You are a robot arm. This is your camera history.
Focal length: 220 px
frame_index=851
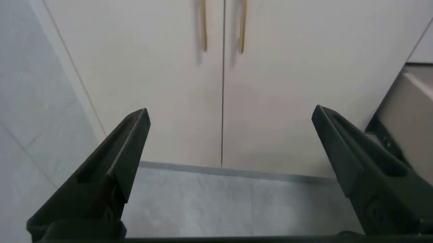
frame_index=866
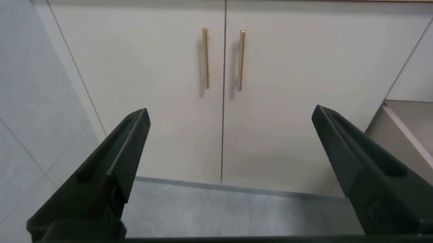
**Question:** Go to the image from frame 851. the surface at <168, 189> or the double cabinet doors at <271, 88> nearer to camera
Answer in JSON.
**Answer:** {"result": "double cabinet doors at <271, 88>"}

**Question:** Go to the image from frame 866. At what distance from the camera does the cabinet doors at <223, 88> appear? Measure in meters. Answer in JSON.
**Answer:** {"result_m": 0.552}

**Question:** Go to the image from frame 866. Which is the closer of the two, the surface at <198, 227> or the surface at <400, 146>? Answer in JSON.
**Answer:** {"result": "surface at <400, 146>"}

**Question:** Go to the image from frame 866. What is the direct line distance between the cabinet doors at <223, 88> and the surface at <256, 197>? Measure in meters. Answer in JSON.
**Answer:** {"result_m": 0.544}

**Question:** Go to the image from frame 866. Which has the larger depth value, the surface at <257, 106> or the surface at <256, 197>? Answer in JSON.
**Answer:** {"result": "surface at <256, 197>"}

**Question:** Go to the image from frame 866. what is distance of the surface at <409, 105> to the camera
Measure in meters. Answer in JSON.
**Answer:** {"result_m": 0.551}

